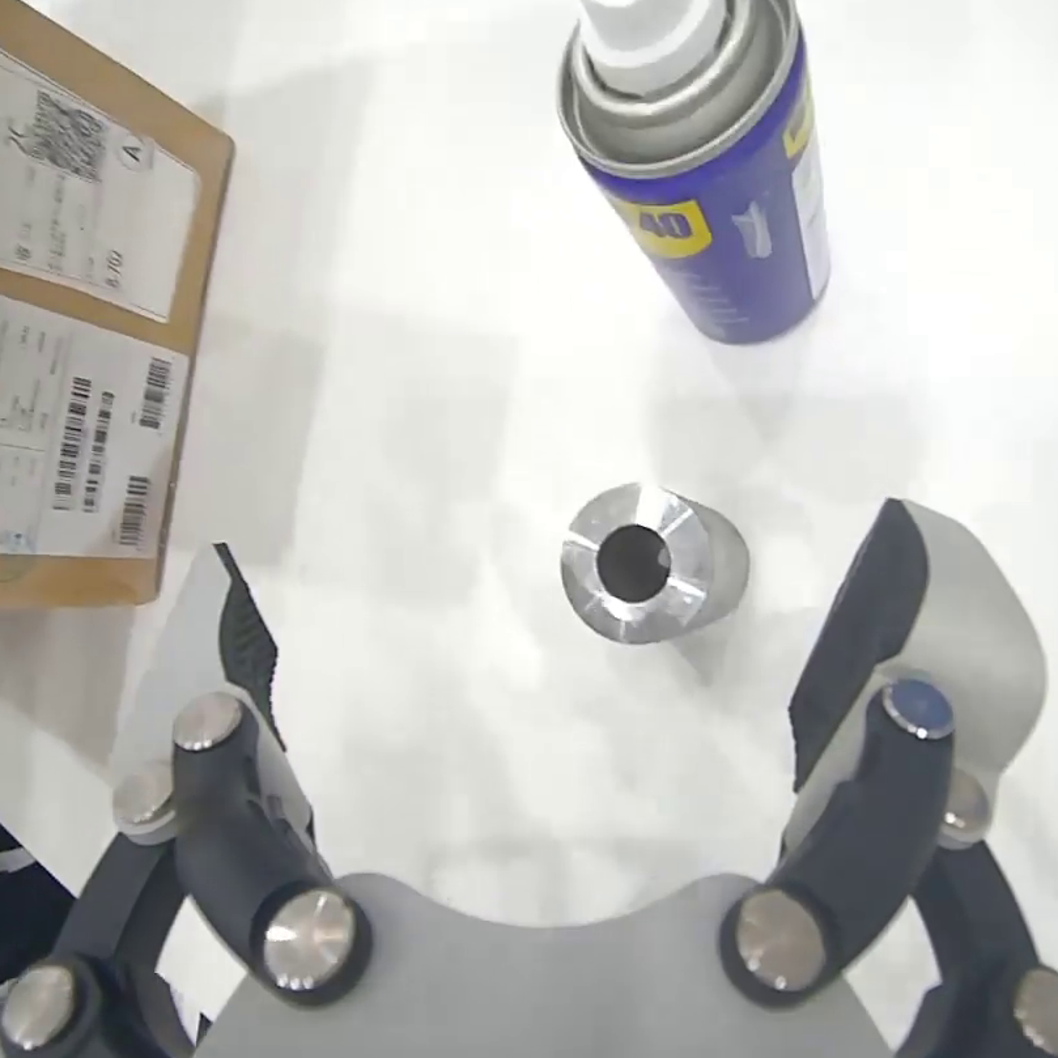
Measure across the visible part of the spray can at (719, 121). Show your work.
Actual size ≈ 4.4 cm
Edge pixels: (570, 139), (813, 110)
Size in pixels = √((813 − 570)² + (139 − 110)²) = 245 px
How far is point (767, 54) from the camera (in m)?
0.10
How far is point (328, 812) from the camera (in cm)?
24.3
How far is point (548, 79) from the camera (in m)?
0.23
